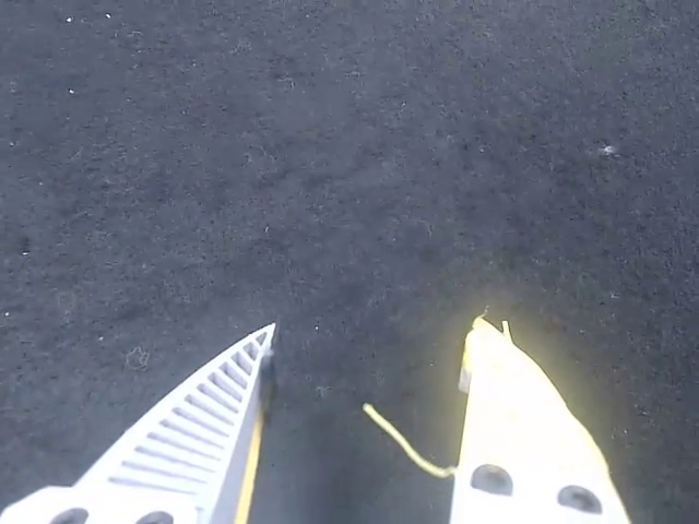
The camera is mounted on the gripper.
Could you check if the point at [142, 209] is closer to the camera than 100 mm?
no

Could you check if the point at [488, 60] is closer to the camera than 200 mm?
no

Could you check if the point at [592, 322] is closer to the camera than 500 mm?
yes

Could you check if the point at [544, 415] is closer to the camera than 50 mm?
no

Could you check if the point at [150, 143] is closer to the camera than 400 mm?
yes

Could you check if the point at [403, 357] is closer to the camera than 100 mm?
no

